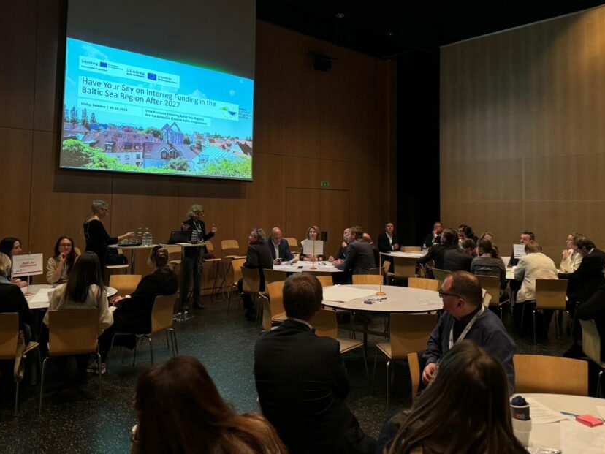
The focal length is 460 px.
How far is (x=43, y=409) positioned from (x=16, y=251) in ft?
6.17

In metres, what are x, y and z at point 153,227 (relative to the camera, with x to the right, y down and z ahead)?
(-2.65, 0.00, 8.22)

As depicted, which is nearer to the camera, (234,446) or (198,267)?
(234,446)

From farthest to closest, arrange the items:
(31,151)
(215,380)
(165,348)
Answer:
(31,151) → (165,348) → (215,380)

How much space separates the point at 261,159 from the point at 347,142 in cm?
268

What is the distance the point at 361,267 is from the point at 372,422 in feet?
10.8

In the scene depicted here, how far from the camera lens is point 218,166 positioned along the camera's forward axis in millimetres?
8845

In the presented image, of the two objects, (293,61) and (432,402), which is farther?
(293,61)

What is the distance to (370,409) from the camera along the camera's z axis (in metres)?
3.90

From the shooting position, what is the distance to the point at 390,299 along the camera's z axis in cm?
469

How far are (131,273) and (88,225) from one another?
1.59 meters

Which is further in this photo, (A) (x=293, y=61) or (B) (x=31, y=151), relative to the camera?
(A) (x=293, y=61)

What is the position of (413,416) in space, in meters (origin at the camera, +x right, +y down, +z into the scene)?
(0.33, 0.55, 1.33)

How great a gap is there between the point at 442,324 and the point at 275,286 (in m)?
2.46

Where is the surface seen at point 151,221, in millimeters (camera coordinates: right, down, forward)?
(-2686, -104, 8197)

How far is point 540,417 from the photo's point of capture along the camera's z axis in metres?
2.08

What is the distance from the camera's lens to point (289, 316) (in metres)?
2.47

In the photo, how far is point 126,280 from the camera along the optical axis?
572 cm

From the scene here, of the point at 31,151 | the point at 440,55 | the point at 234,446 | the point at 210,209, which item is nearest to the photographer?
the point at 234,446

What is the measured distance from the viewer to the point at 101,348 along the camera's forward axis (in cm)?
464

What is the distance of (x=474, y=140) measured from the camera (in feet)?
35.6

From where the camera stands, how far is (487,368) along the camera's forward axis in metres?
1.28

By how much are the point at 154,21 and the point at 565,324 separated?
27.3 ft
